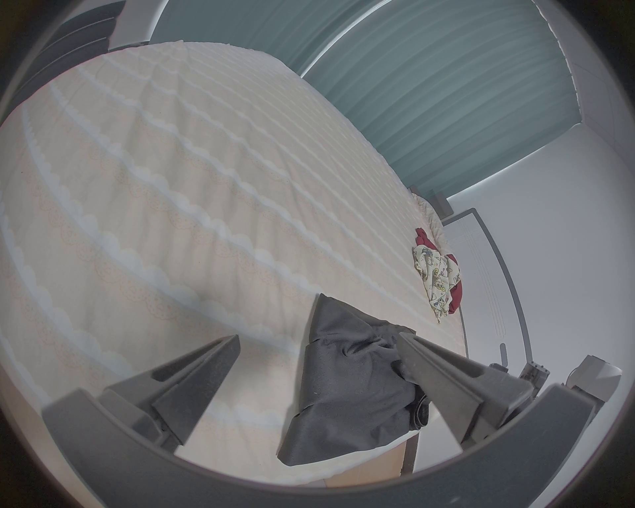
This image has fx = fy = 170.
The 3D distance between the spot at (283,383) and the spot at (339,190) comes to 373 mm.
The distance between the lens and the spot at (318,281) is 233 mm.
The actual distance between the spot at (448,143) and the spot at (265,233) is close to 1788 mm.
